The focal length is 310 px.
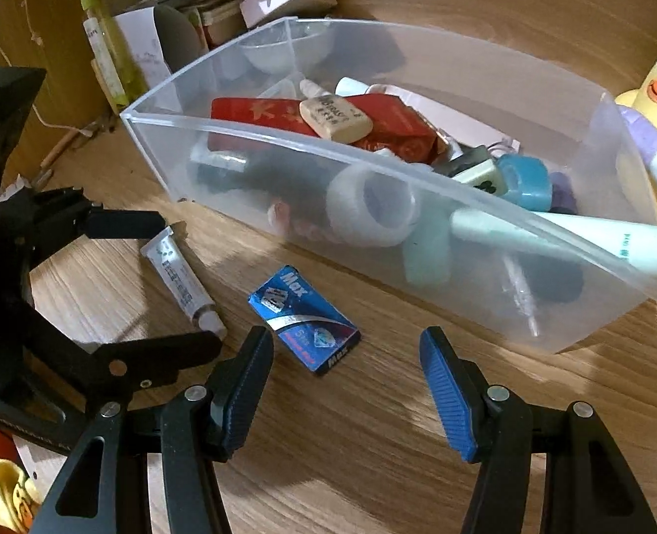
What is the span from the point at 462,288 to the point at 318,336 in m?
0.063

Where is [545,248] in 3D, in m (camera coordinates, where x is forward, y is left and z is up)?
(0.069, -0.060, 0.005)

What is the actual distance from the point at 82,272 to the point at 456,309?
25.0 centimetres

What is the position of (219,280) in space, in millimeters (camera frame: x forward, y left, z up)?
(158, 59, -8)

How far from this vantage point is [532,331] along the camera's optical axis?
0.107 metres

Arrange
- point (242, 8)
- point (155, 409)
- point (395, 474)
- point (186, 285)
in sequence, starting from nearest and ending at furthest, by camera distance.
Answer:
point (155, 409), point (395, 474), point (186, 285), point (242, 8)

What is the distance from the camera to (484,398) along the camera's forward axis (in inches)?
2.80

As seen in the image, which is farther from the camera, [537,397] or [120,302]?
[120,302]

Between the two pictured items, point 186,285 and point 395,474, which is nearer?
point 395,474

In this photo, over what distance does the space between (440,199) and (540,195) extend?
81mm

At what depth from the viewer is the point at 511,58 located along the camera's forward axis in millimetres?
136

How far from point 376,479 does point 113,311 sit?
17.2 centimetres

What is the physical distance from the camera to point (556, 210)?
0.121 metres

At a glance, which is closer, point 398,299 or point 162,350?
point 162,350

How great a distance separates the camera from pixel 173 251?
158 millimetres

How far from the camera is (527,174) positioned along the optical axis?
120 mm

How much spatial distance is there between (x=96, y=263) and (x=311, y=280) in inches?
6.54

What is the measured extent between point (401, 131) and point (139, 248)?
0.181m

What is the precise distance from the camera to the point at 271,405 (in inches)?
4.74

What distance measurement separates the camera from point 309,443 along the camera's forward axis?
0.362 ft

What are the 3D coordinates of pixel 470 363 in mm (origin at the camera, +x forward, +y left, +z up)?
(90, -47, -33)

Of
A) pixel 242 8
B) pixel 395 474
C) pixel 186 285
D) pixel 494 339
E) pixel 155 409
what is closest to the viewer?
pixel 155 409

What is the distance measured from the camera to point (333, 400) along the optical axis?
0.119 meters
